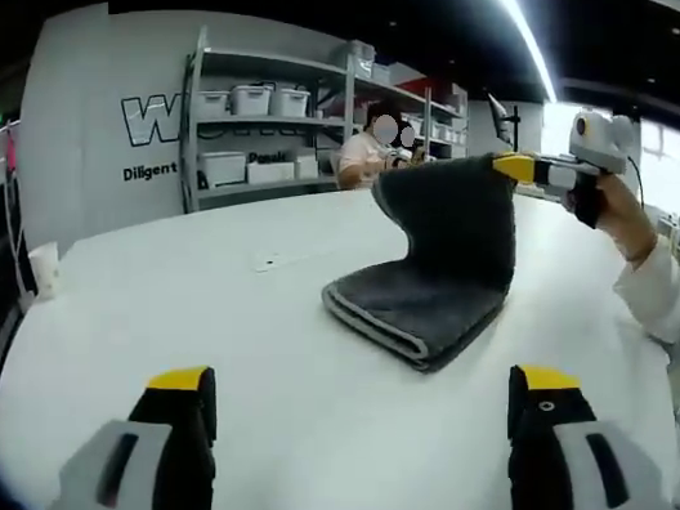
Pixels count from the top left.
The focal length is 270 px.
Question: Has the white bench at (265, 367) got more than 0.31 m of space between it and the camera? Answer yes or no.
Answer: no

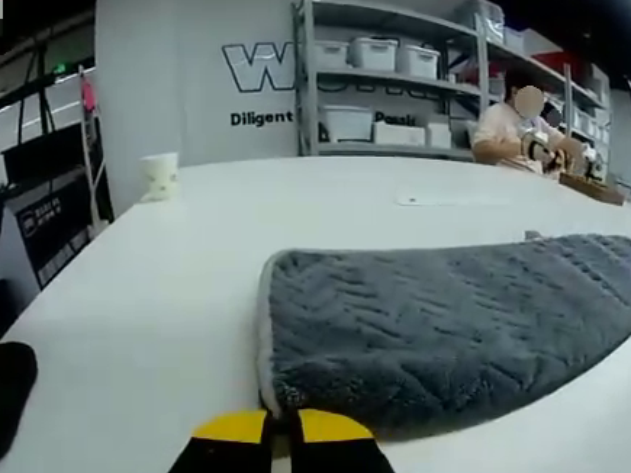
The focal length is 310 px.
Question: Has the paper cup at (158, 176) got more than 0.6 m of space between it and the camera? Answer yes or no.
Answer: no

